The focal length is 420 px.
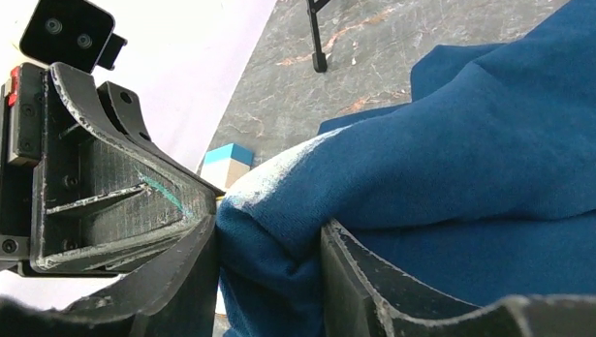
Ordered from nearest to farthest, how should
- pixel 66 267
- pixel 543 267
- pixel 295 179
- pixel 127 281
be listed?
pixel 127 281 < pixel 295 179 < pixel 66 267 < pixel 543 267

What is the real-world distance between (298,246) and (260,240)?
1.2 cm

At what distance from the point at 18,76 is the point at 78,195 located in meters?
0.063

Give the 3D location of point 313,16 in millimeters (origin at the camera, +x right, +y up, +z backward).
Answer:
(16, 167, -466)

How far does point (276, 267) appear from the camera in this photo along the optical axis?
132mm

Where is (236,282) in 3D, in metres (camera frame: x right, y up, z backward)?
(-0.020, -0.037, -0.134)

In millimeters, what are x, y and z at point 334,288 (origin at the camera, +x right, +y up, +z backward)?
(10, -32, -114)

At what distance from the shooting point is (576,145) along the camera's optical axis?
213 millimetres

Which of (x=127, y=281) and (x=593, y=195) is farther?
(x=593, y=195)

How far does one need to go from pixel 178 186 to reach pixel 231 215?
0.036 meters

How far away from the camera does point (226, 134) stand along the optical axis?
23.42 inches

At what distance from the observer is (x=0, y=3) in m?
0.495

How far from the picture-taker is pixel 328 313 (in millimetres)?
126

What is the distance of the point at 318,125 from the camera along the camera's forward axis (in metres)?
0.448

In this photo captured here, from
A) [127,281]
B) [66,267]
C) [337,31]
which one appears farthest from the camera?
[337,31]

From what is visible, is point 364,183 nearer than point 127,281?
No

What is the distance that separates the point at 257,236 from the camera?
0.132 meters

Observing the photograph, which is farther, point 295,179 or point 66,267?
point 66,267

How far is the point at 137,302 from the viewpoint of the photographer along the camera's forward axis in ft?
0.240

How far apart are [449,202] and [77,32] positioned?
0.688ft

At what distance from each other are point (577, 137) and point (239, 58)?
0.514 metres

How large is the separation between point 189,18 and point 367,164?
562mm

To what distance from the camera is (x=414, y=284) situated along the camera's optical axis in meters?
0.088
